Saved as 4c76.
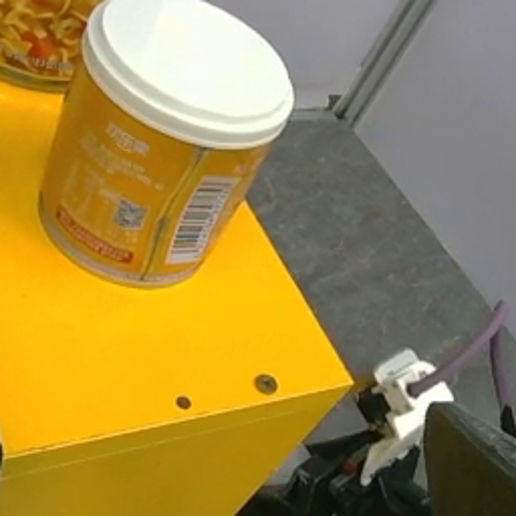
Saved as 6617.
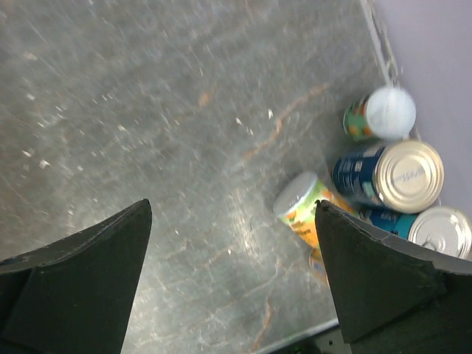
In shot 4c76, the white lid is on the left.
